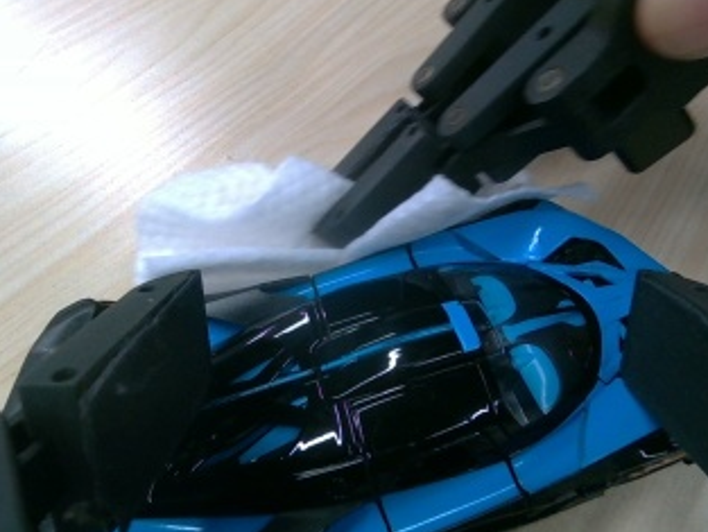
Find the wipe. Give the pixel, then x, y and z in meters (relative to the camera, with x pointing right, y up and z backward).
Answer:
(227, 213), at (-0.030, 0.012, -0.117)

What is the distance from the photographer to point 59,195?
0.176 m

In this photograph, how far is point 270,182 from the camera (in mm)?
121

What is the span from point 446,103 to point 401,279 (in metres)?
0.050

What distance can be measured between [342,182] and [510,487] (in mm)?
78

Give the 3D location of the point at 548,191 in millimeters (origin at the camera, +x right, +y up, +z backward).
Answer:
(51, 20, -128)

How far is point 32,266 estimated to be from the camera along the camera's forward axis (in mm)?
159

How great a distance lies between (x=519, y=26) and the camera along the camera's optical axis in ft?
0.396

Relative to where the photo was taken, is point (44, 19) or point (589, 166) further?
point (44, 19)

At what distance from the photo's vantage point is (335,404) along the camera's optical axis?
94 millimetres

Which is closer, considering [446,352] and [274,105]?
[446,352]

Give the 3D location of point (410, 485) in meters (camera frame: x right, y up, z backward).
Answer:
(0.010, -0.040, -0.089)

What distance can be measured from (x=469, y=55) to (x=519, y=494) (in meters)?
0.101

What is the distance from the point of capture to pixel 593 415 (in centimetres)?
9.2

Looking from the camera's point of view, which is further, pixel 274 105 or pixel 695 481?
pixel 274 105

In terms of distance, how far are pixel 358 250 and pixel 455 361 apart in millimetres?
39

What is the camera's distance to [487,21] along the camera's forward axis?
121 millimetres

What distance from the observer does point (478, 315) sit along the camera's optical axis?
10.4 centimetres
